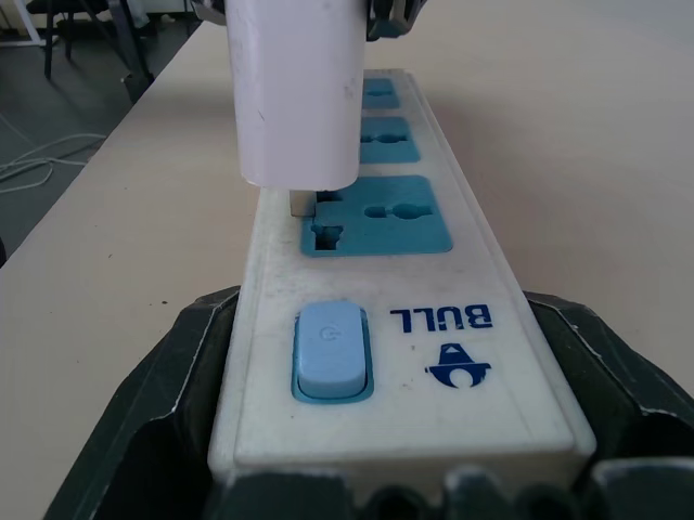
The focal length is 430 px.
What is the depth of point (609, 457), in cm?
6.1
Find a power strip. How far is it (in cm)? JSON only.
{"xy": [471, 390], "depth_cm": 6.6}
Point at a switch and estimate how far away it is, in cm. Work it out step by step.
Pixel: (329, 346)
Edge pixels: (331, 301), (331, 398)
Span in pixels = 398 - 301 = 97 px
True span ~ 1.7 cm
Depth = focal length * true span / span in pixels = 430 * 1.7 / 97 = 7.5 cm
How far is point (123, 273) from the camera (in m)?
0.15
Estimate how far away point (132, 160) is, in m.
0.21
